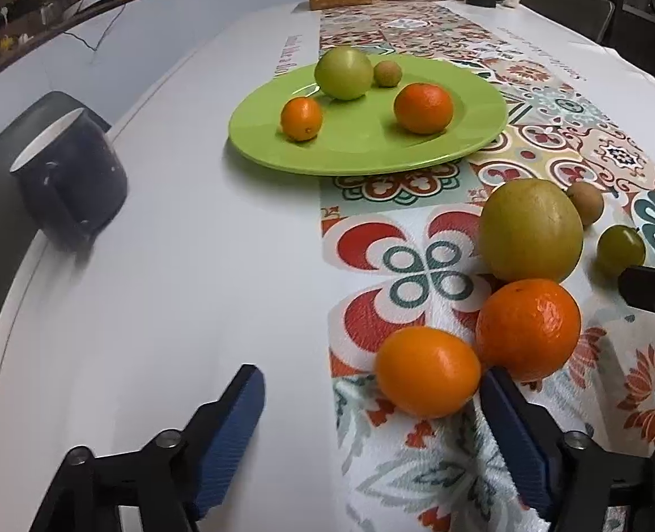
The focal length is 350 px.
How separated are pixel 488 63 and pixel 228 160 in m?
0.325

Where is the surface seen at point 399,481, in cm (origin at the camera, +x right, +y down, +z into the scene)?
(2.4, 7.7, 10.6)

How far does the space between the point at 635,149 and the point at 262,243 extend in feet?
1.059

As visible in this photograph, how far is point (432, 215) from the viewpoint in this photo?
185 mm

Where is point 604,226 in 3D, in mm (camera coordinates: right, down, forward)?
(165, -26, 160)

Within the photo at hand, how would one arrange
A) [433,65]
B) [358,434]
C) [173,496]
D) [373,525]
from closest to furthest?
[173,496] → [373,525] → [358,434] → [433,65]

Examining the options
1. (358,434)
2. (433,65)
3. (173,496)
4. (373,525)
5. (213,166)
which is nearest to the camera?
(173,496)

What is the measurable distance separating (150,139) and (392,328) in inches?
13.01

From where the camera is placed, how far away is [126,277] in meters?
0.197

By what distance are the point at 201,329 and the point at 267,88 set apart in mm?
238

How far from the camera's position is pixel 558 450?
0.195 feet

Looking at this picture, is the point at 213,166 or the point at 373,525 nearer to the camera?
the point at 373,525

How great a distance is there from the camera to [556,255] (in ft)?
0.380

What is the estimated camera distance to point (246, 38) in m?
0.583

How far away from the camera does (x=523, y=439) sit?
68mm

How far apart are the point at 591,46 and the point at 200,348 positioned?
30.92 inches

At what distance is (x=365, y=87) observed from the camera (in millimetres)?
265

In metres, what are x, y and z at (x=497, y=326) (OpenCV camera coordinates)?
(0.056, 0.020, 0.105)

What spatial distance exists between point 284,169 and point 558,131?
0.744 ft

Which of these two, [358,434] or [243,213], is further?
[243,213]

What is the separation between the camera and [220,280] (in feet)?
0.590

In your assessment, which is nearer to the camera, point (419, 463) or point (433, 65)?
point (419, 463)

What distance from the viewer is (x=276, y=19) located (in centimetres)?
69.2
